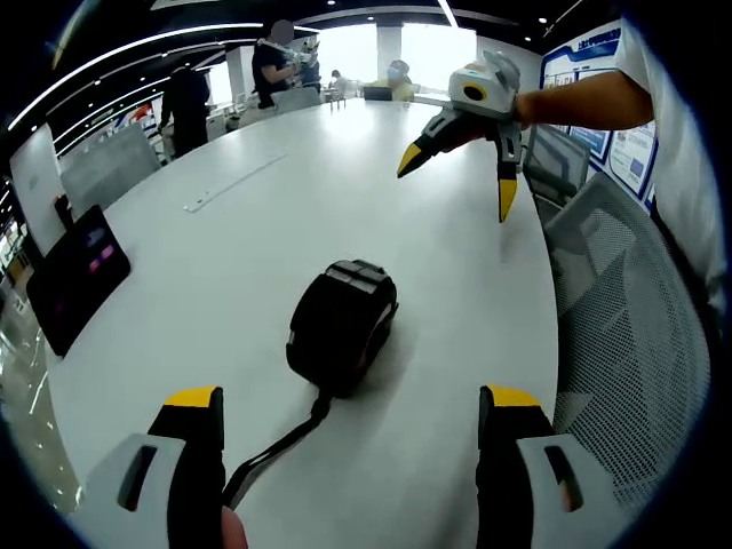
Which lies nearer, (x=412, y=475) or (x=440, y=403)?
(x=412, y=475)

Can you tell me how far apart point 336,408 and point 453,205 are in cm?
34.4

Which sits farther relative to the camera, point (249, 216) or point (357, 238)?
point (249, 216)

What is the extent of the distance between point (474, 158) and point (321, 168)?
16.54 inches

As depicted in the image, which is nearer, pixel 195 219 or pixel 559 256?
pixel 559 256

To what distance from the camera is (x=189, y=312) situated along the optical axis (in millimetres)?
227

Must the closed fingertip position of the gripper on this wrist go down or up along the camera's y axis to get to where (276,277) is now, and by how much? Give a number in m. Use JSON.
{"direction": "up", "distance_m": 0.060}

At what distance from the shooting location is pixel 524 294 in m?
0.24

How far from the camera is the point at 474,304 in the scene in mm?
236

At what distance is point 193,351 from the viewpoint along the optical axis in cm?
19.6

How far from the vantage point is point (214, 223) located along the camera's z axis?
1.124ft

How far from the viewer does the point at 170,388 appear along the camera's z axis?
0.544ft

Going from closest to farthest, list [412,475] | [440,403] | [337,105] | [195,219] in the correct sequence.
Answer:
[412,475] → [440,403] → [195,219] → [337,105]

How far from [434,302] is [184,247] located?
0.36 meters

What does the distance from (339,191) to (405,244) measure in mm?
169

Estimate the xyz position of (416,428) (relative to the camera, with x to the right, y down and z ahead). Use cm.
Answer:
(4.4, 11.4, 15.6)

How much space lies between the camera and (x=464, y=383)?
182mm

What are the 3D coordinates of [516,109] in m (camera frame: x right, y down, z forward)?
(0.190, -0.206, 0.193)

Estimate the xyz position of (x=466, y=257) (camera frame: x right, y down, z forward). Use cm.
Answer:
(13.2, -2.6, 28.1)

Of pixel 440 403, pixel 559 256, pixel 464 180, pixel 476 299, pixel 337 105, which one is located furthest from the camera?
pixel 337 105

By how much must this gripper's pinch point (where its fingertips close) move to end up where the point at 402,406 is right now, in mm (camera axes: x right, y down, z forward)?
(29, 41, 53)

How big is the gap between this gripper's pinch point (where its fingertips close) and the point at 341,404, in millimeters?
66

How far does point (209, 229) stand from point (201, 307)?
0.16 m

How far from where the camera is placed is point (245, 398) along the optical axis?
0.557ft

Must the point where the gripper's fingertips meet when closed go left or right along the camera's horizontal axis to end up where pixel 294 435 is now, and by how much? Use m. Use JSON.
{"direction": "left", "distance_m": 0.049}

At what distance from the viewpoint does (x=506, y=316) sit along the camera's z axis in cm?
22.4

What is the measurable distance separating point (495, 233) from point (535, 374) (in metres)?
0.21
